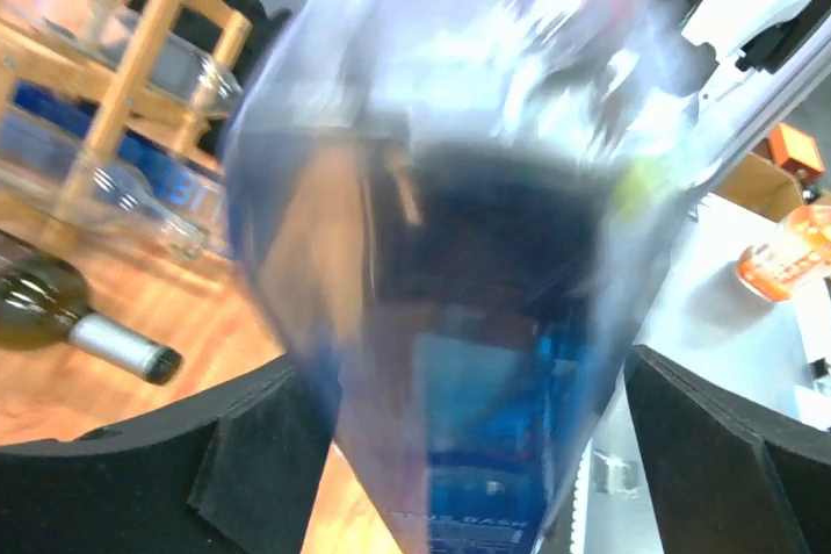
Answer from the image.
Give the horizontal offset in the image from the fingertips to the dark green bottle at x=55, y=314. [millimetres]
311 left

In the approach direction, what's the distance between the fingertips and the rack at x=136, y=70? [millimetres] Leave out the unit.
296

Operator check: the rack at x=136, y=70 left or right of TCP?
left

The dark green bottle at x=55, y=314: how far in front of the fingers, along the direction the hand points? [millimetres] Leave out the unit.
124

